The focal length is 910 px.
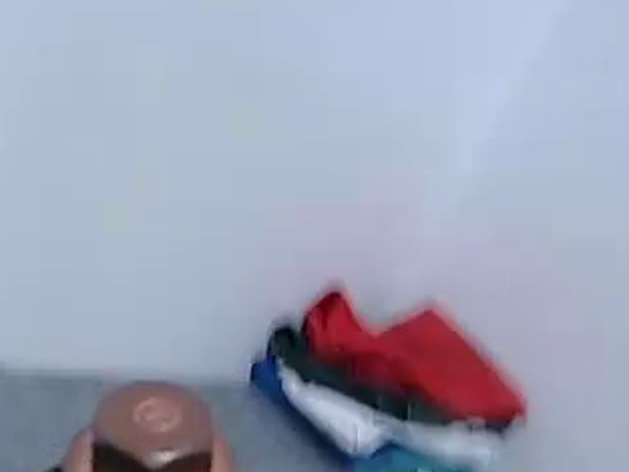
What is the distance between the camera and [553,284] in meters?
0.734

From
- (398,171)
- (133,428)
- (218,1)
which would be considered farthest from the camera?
(398,171)

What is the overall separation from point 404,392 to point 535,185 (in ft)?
0.640

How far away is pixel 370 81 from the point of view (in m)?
0.706

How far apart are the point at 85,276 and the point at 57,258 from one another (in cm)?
2.9

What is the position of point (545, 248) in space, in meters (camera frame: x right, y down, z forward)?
(0.176, 0.011, 0.742)

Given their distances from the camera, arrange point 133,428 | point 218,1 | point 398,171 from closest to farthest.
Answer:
1. point 133,428
2. point 218,1
3. point 398,171

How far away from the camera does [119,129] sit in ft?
1.927

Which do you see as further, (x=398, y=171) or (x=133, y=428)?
(x=398, y=171)

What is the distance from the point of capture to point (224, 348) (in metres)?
0.753

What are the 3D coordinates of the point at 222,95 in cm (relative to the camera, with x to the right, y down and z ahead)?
(-6.3, -9.5, 62.8)

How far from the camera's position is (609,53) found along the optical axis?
74.2cm

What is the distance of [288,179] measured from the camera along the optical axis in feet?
2.305

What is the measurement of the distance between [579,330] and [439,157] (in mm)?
184

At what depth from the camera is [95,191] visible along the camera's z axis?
1.955ft

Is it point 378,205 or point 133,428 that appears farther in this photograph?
point 378,205

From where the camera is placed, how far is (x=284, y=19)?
2.066 ft

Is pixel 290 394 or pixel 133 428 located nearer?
pixel 133 428

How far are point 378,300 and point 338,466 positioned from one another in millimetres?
224

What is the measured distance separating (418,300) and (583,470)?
194 millimetres

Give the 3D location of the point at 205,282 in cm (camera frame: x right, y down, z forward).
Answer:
(-8.3, 3.5, 70.1)

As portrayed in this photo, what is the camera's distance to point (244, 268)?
0.721 metres

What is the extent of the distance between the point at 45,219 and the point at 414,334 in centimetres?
33.1
